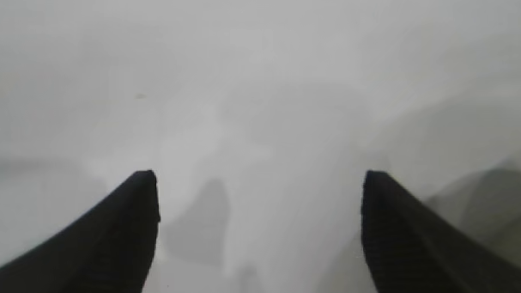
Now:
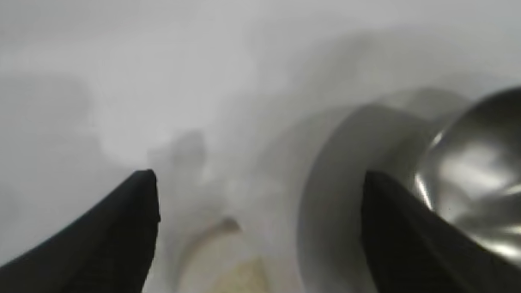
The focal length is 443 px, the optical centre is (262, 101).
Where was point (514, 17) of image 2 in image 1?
out of view
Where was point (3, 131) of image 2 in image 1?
out of view
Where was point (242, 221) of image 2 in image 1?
out of view
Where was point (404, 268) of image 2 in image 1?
on the gripper
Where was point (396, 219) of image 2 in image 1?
on the gripper
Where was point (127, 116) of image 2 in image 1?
out of view
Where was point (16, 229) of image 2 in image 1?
out of view
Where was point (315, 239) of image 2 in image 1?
out of view
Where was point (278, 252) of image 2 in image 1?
out of view
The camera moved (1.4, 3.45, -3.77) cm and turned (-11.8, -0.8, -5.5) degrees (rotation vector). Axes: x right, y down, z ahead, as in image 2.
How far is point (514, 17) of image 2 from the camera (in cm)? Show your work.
Same point in image 1: out of view, so can't triangulate
Estimated depth ≈ 40.2 cm
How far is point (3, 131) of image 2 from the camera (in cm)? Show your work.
Same point in image 1: out of view, so can't triangulate
Estimated depth ≈ 24.8 cm
